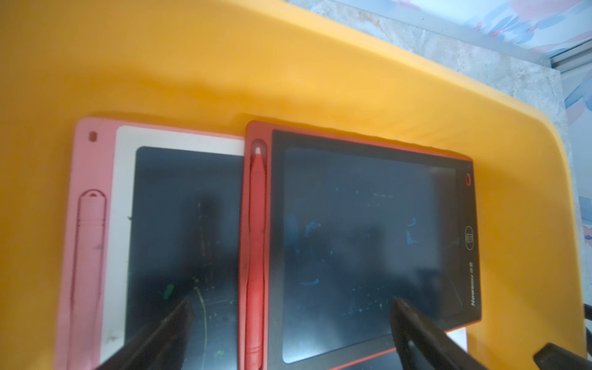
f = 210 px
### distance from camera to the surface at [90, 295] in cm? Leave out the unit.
8.8

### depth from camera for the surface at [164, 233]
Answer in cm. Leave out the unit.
10.0

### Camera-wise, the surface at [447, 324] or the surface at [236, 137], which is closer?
surface at [236, 137]

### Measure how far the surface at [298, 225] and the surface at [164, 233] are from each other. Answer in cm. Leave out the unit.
7.0

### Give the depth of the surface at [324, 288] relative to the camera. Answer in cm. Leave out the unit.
12.7

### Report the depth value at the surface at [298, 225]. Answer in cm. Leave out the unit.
12.4

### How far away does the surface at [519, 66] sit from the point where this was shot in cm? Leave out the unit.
30.1

